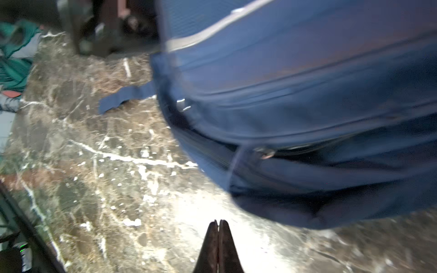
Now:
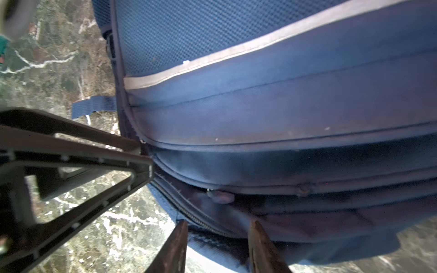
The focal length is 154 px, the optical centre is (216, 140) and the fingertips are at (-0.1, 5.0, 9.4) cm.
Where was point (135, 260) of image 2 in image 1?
[171, 205]
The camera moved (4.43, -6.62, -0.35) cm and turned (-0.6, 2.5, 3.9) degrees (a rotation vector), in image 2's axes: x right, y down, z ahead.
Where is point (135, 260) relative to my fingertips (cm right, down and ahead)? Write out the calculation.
In image 1: (171, 205)
Lens distortion: small
With the camera's turn undone = (171, 205) rotated by (0.6, -2.5, -3.9) degrees = (168, 207)
Disparity in y = 207 − 260 = -53 px
Pixels from centre = 207 − 140 = 67 px
Depth = (focal length × move down − pixels from centre × move ahead) ÷ disparity = (154 × (-6.62) − 67 × (-0.35)) ÷ (-53) = (-1019.48 − (-23.45)) ÷ (-53) = -996.03 ÷ (-53) = 18.8 cm
Right of the camera ≈ -9.9 cm
Down from the camera ≈ 13.8 cm
From the fingertips = (right, down, depth) − fingertips = (-9.9, 13.8, 18.8) − (-0.1, 5.0, 9.4) = (-9.8, 8.8, 9.4) cm
Would the fingertips close on that exact spot? no
